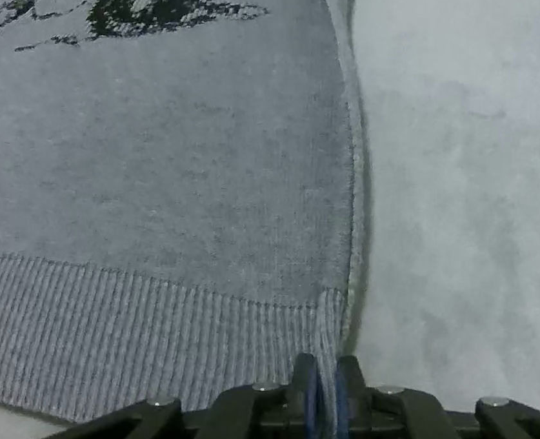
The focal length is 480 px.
* **depth at pixel (465, 204):** 188 millimetres
* **depth of pixel (238, 307):** 152 millimetres
* **nearer item, pixel (2, 142) vs pixel (219, 325):** pixel (219, 325)
